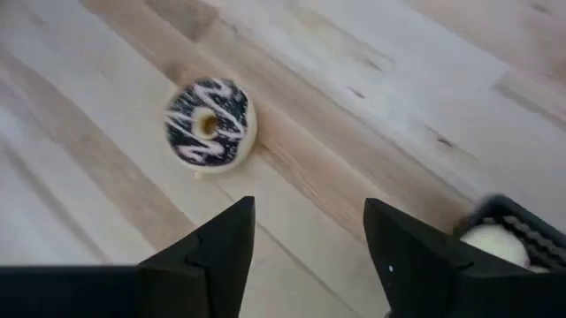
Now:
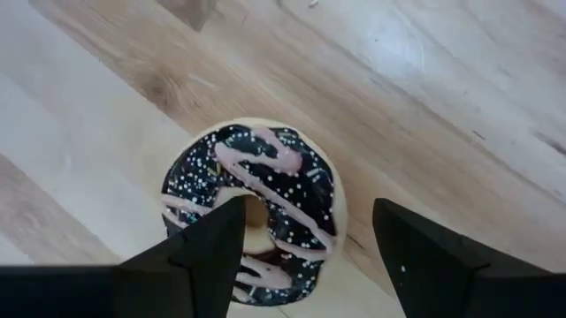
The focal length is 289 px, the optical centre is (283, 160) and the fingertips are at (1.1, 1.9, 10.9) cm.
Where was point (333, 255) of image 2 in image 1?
[246, 138]
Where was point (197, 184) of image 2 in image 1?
[184, 104]
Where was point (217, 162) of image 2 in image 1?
[195, 93]
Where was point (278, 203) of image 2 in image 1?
[220, 111]
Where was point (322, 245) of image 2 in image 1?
[238, 129]
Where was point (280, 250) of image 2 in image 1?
[219, 134]
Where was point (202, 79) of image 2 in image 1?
[197, 67]
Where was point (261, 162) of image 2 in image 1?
[214, 92]
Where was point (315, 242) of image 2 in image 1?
[235, 128]
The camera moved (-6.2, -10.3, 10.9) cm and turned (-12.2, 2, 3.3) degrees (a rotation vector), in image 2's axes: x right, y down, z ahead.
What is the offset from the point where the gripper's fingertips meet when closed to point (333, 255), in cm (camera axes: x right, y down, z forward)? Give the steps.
Match in image 1: (246, 138)
Lens distortion: small
Corrected for the turn = (246, 138) rotated by (12.2, -2, -3.3) degrees = (231, 76)
Disparity in y = 76 - 255 = -179 px
Pixels from centre = 76 - 160 = -84 px
Depth = (focal length · move down - pixels from centre · move ahead) / disparity = (289 · (-10.3) - (-84) · 10.9) / (-179) = (-2976.7 - (-915.6)) / (-179) = -2061.1 / (-179) = 11.5 cm
Right of the camera = (x - centre x) · depth / focal length = (333 - 283) · 11.5 / 289 = 2.0 cm
Down from the camera = (y - centre y) · depth / focal length = (255 - 160) · 11.5 / 289 = 3.8 cm
Offset = (right, down, depth) - fingertips = (2.0, 3.8, 11.5) - (1.1, 1.9, 10.9) = (0.9, 1.9, 0.6) cm
Between the fingers? no
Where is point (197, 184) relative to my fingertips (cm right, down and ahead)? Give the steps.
Match in image 1: (184, 104)
Lens distortion: small
Corrected for the turn = (184, 104) rotated by (12.2, -2, -3.3) degrees = (160, 42)
Disparity in y = 42 - 184 = -142 px
Pixels from centre = 42 - 160 = -118 px
Depth = (focal length · move down - pixels from centre · move ahead) / disparity = (289 · (-10.3) - (-118) · 10.9) / (-142) = (-2976.7 - (-1286.2)) / (-142) = -1690.5 / (-142) = 11.9 cm
Right of the camera = (x - centre x) · depth / focal length = (197 - 283) · 11.9 / 289 = -3.5 cm
Down from the camera = (y - centre y) · depth / focal length = (184 - 160) · 11.9 / 289 = 1.0 cm
Offset = (right, down, depth) - fingertips = (-3.5, 1.0, 11.9) - (1.1, 1.9, 10.9) = (-4.6, -0.9, 1.0) cm
Between the fingers? maybe
